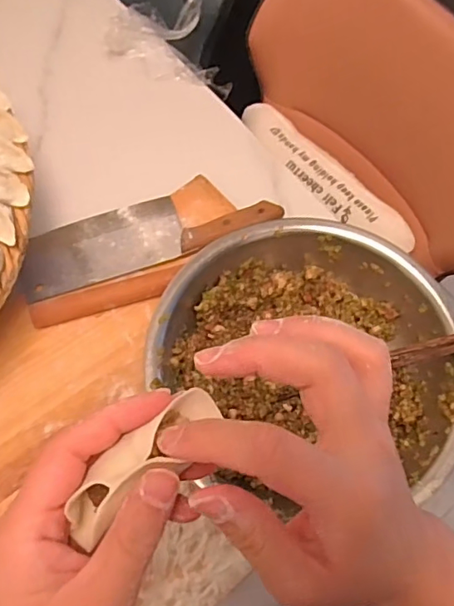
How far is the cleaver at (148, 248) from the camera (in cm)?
60.4
